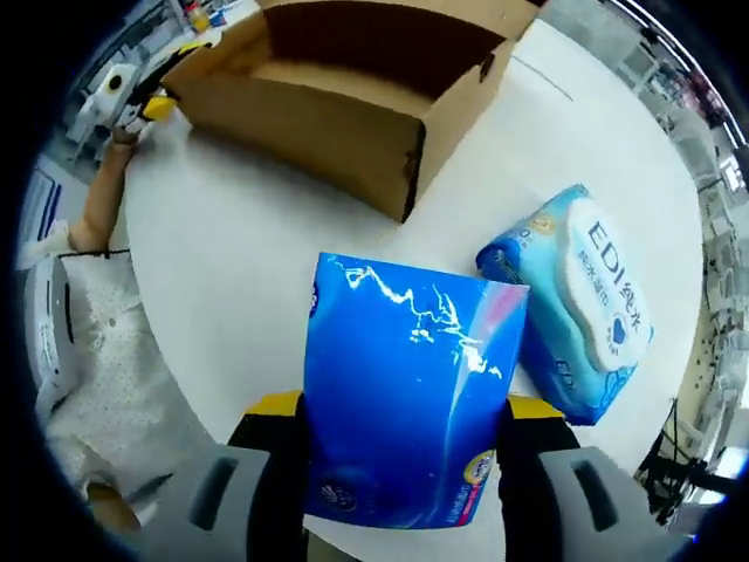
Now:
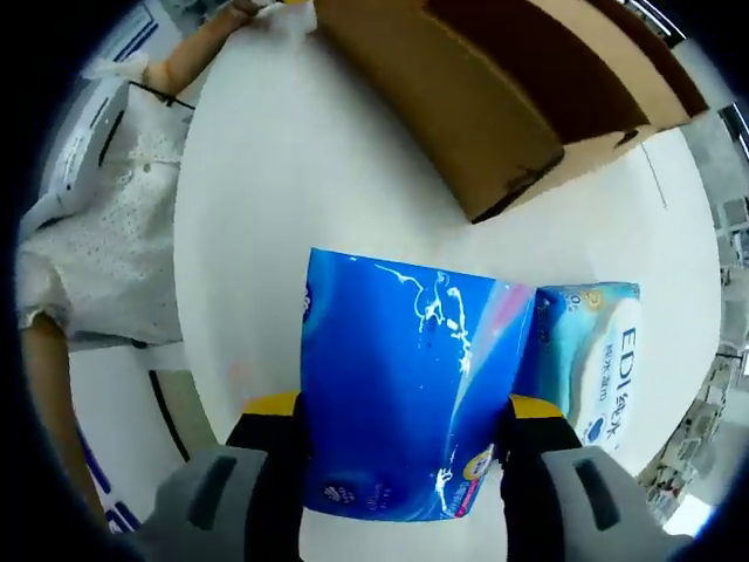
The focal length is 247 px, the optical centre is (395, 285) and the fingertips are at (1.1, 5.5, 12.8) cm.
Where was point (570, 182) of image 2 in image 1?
[468, 133]
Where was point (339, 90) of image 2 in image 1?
[237, 170]
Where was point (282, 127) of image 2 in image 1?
[206, 225]
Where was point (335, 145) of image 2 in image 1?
[253, 219]
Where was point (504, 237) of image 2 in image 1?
[437, 217]
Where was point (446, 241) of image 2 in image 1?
[385, 248]
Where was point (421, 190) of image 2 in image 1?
[340, 217]
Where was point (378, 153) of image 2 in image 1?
[290, 207]
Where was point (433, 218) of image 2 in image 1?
[362, 236]
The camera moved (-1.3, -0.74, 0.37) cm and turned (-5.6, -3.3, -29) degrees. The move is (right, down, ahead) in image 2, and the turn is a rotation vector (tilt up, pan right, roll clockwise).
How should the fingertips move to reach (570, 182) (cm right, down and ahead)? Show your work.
Same point in image 1: (468, 133)
Lens distortion: too large to triangulate
Depth ≈ 15.5 cm
Right of the camera ≈ 14.7 cm
Down from the camera ≈ -8.7 cm
Offset = (right, down, depth) - fingertips = (14.7, -8.7, 15.5) - (1.1, 5.5, 12.8) = (13.6, -14.2, 2.7) cm
If I closed now, would that point be between the fingertips? no
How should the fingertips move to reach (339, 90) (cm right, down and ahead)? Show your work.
Same point in image 1: (237, 170)
Lens distortion: too large to triangulate
Depth ≈ 14.2 cm
Right of the camera ≈ -4.2 cm
Down from the camera ≈ -15.0 cm
Offset = (right, down, depth) - fingertips = (-4.2, -15.0, 14.2) - (1.1, 5.5, 12.8) = (-5.3, -20.5, 1.4) cm
If I closed now, would that point be between the fingertips? no
